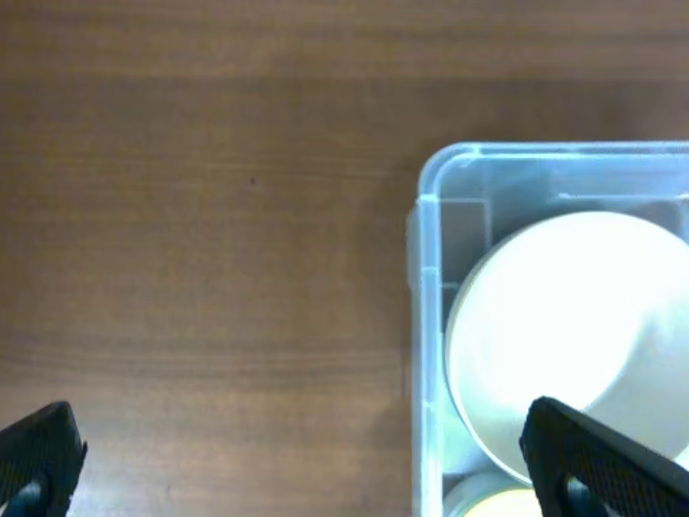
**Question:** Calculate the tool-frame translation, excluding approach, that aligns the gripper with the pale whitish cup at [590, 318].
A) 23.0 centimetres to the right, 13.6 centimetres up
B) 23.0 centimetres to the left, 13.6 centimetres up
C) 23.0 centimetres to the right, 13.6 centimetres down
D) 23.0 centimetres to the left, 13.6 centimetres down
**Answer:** C

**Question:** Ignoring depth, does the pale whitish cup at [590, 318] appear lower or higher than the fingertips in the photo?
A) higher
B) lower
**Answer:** A

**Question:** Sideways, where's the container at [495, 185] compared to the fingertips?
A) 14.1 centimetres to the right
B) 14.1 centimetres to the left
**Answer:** A

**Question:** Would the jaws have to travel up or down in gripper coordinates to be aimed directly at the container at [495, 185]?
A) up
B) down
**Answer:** B

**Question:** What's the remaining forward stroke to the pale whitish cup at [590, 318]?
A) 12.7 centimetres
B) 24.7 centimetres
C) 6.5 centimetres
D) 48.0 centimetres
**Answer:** B

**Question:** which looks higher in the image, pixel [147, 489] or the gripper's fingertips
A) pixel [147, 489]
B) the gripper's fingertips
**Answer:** B

